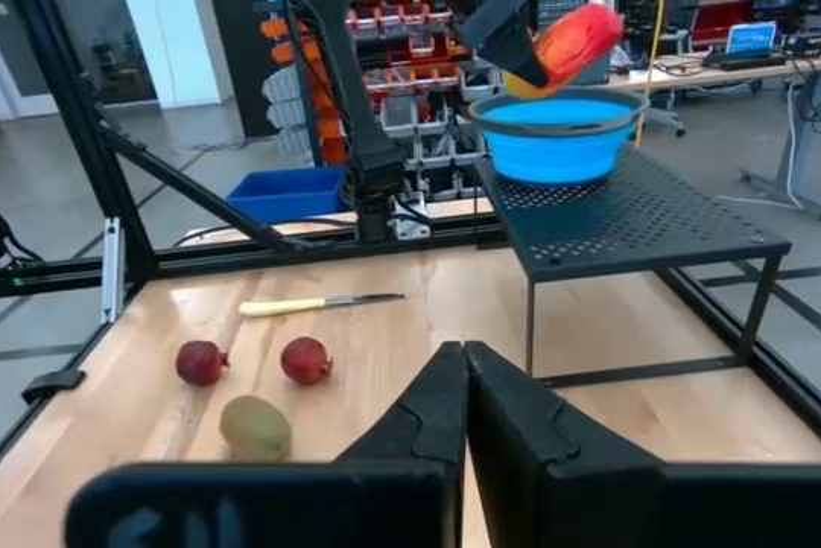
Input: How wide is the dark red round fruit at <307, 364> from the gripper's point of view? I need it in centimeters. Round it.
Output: roughly 5 cm
